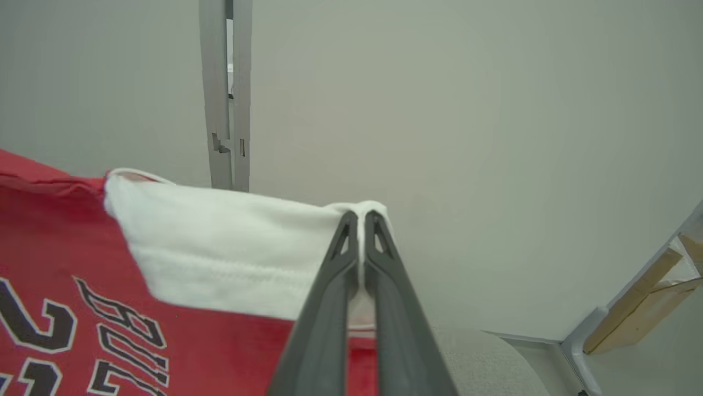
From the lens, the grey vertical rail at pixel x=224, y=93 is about 0.482 m away.
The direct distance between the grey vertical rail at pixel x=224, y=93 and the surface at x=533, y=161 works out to 0.600 m.
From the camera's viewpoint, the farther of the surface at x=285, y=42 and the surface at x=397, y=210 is the surface at x=397, y=210.
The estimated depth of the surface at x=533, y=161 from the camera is 0.531 m.
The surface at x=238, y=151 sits 0.534 m from the camera.
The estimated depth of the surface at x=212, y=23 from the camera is 0.431 m.
